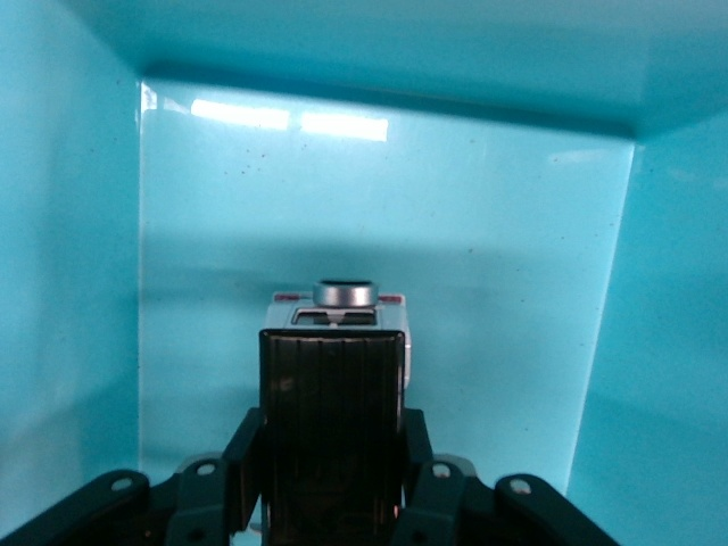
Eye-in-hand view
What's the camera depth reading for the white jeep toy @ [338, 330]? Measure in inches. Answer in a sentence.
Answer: The white jeep toy @ [338, 330] sits about 5.3 inches away.
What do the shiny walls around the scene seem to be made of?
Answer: Smooth, glossy plastic
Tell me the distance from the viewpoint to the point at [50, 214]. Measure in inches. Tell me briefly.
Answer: Approximately 5.1 inches.
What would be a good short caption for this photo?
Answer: Gripper inside a blue bin
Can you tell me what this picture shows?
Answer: A black robotic gripper reaches into a glossy blue bin, with a small white and grey object that looks like a toy vehicle just beyond it.
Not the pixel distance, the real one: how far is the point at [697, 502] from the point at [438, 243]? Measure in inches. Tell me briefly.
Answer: Estimated: 5.5 inches.
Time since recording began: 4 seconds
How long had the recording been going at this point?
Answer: The recording had been going for 4 seconds.
